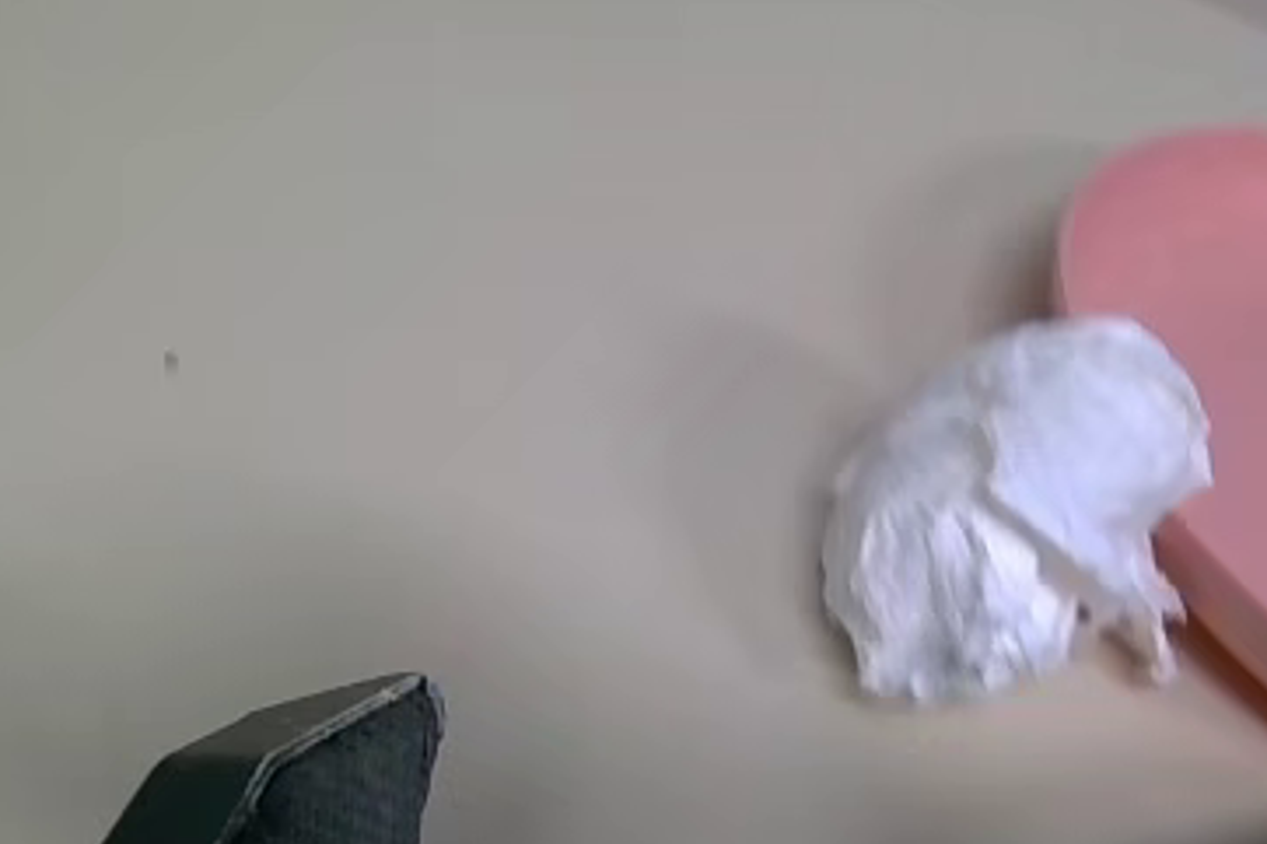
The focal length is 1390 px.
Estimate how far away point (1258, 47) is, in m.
0.435
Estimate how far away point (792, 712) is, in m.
0.199
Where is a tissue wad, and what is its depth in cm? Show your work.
Position in the image: (999, 509)
Opposite edges: (829, 527), (1188, 494)
Span in pixels = sqrt((1188 - 829)^2 + (527 - 494)^2) = 361 px
Actual span: about 5.3 cm
Depth = focal length * actual span / span in pixels = 1390 * 5.3 / 361 = 20.4 cm
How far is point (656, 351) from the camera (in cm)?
24.2
